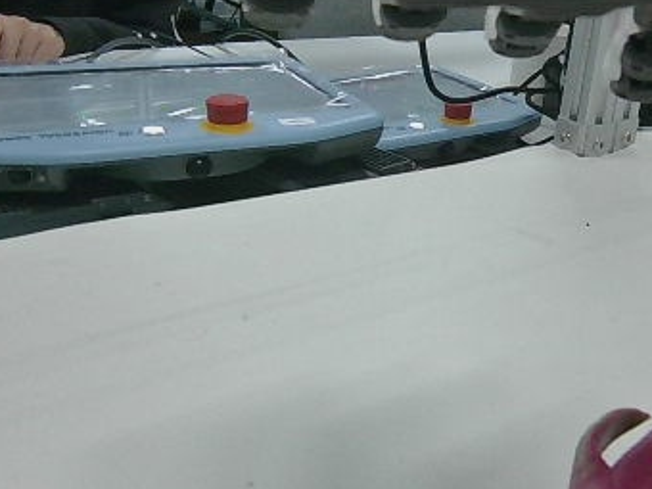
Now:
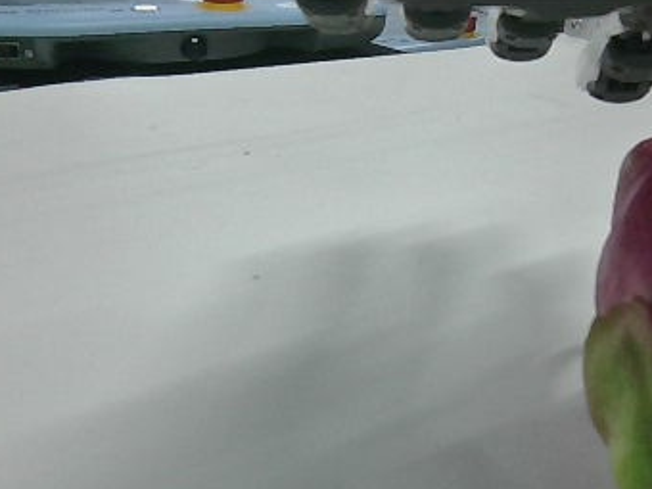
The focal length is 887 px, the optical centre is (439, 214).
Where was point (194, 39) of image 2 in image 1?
[199, 161]
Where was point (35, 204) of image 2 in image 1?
[48, 390]
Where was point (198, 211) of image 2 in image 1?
[199, 397]
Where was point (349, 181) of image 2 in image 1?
[341, 353]
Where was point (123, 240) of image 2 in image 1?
[129, 437]
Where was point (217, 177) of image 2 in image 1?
[217, 351]
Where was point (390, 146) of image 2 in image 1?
[381, 305]
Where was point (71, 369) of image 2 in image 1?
out of view
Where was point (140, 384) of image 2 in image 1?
out of view
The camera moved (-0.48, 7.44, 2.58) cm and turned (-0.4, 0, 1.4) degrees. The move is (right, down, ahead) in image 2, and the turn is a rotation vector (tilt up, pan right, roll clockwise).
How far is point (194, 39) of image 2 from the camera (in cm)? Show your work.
In image 1: (199, 161)
Lens distortion: small
Without the rotation = (199, 161) rotated by (0.4, 0, -1.4) degrees = (198, 161)
Disparity in y = 161 - 39 = 122 px
Pixels from centre = 161 - 214 = -53 px
Depth = (focal length * move down - pixels from centre * move ahead) / disparity = (887 * 7.44 - (-53) * 2.58) / 122 = (6599.28 - (-136.74)) / 122 = 6736.02 / 122 = 55.2 cm
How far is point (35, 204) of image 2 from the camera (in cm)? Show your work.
In image 1: (48, 390)
Lens distortion: small
Without the rotation = (48, 390) rotated by (0.4, 0, -1.4) degrees = (53, 393)
Disparity in y = 393 - 204 = 189 px
Pixels from centre = 393 - 214 = 179 px
Depth = (focal length * move down - pixels from centre * move ahead) / disparity = (887 * 7.44 - 179 * 2.58) / 189 = (6599.28 - 461.82) / 189 = 6137.46 / 189 = 32.5 cm
